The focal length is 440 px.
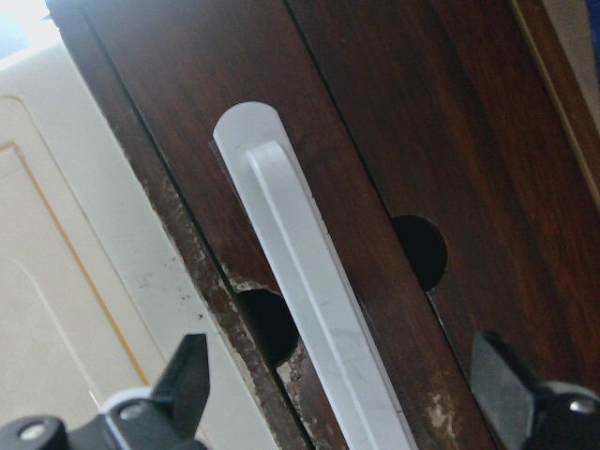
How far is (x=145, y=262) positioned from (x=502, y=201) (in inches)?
6.68

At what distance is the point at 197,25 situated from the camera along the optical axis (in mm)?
191

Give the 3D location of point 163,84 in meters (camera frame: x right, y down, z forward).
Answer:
(-0.063, -0.060, 0.191)

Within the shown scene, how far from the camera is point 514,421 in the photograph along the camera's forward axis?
0.355 feet

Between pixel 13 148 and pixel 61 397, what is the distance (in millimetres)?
113

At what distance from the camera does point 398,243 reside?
20.6cm

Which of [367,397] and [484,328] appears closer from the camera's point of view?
[367,397]

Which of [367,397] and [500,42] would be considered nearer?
[367,397]

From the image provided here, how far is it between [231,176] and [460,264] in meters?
0.116

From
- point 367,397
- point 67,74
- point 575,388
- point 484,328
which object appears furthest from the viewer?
point 484,328

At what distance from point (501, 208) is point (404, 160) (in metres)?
0.053

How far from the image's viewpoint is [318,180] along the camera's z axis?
200 millimetres

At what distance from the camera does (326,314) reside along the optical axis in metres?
0.168

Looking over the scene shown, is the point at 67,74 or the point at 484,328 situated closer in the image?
the point at 67,74

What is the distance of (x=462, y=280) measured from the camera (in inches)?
8.31

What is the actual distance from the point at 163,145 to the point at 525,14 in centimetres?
18.0

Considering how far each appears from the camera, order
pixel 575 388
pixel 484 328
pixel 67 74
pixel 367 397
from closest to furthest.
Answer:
pixel 575 388 < pixel 367 397 < pixel 67 74 < pixel 484 328

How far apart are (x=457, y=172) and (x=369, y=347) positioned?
0.307 feet

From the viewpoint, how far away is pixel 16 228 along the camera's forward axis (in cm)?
19.1

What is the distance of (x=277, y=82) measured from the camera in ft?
0.645

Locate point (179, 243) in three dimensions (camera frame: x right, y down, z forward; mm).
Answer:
(-57, 9, 194)

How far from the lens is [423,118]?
205mm

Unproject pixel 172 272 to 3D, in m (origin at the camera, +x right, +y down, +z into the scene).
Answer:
(-0.061, 0.022, 0.198)
